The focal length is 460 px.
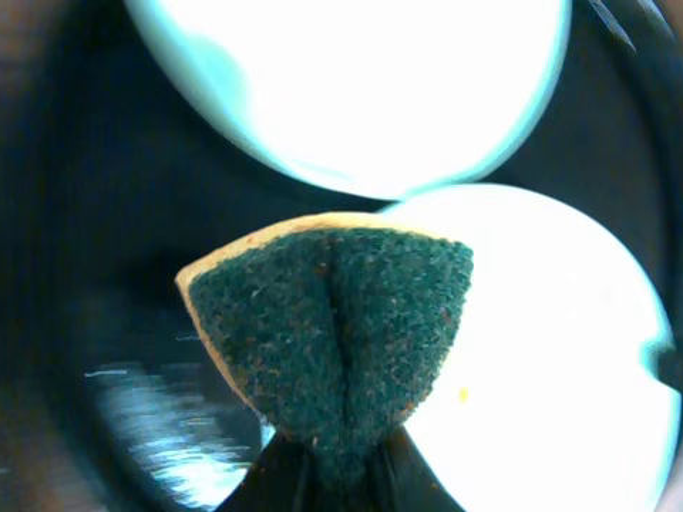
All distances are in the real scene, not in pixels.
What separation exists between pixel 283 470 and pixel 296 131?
0.146 metres

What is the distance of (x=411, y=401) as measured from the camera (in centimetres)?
7.3

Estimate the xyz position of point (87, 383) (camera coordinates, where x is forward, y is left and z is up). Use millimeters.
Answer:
(163, 90, -45)

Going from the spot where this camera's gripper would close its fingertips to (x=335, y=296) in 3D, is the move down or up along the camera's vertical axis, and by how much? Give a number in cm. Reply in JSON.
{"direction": "up", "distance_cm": 2.8}

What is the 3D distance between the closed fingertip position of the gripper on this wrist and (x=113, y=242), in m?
0.117

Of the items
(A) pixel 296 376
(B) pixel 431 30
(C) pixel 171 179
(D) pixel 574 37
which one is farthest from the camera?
(D) pixel 574 37

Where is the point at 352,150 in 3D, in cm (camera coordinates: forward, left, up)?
(19.5, -0.4, 4.5)

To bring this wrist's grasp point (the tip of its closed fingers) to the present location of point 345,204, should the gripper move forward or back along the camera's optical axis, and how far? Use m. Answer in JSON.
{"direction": "forward", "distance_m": 0.105}

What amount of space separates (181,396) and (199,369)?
12mm

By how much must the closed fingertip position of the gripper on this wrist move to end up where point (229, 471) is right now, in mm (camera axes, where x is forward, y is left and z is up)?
(82, 42, -49)

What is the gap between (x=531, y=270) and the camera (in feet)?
0.734

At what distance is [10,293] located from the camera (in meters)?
0.154

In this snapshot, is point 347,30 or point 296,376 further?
point 347,30

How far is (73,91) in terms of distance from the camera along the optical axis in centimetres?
16.4

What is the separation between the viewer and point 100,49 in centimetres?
16.8

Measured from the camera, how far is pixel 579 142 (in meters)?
0.255

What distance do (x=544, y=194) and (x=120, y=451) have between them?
0.227 meters

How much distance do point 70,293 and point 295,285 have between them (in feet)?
0.420

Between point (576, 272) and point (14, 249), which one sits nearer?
point (14, 249)

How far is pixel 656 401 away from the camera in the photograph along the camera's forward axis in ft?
0.784

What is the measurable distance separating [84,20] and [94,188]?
61 millimetres

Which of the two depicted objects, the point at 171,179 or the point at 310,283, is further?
the point at 171,179

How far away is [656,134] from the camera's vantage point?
0.909ft

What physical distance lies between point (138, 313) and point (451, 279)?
0.135 meters

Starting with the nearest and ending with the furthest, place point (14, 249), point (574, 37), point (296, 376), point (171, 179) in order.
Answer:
point (296, 376), point (14, 249), point (171, 179), point (574, 37)

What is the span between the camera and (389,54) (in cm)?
20.2

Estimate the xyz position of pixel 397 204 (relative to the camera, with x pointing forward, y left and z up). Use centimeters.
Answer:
(20.3, -2.5, 2.3)
